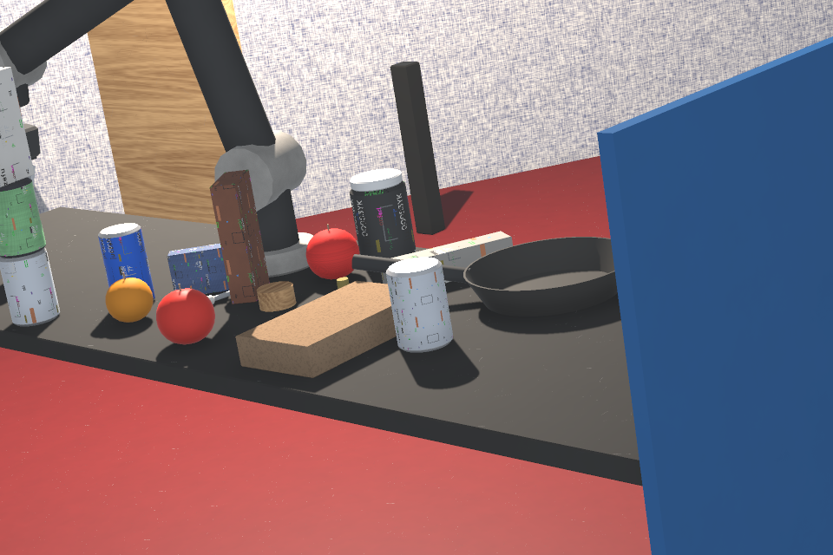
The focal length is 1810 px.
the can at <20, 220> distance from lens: 272 centimetres
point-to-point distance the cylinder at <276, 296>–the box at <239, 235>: 11 centimetres
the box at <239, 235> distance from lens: 268 centimetres
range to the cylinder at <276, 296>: 264 centimetres
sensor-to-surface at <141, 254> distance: 276 centimetres
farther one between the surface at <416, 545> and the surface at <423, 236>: the surface at <423, 236>
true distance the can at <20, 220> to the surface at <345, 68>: 316 centimetres
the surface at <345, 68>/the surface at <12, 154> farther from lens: the surface at <345, 68>
